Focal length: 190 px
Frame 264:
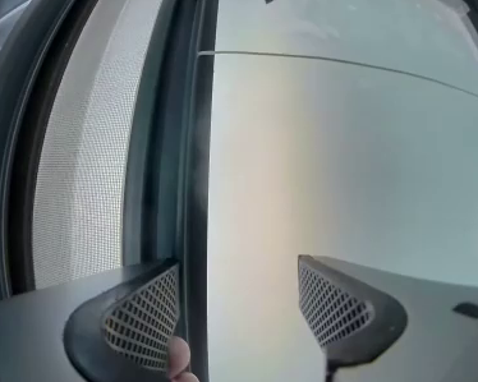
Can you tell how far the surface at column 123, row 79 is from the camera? About 18.2 cm
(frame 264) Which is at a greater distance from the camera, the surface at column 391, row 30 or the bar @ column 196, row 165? The surface at column 391, row 30
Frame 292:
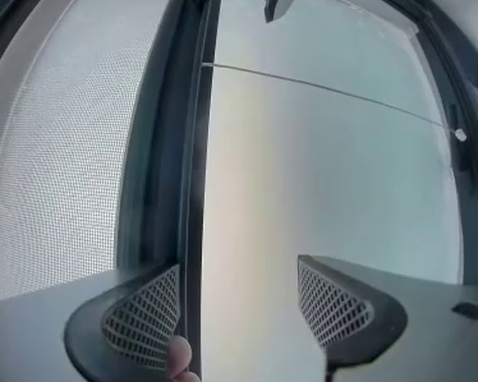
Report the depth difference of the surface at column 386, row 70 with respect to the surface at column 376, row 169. About 4.2 cm
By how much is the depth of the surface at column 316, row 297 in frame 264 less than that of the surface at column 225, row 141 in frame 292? 8.7 cm
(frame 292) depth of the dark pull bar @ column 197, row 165 About 11.9 cm
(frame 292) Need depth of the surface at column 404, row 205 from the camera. About 23.5 cm
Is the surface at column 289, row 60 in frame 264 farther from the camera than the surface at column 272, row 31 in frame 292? No
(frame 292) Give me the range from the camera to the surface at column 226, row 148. About 18.8 cm
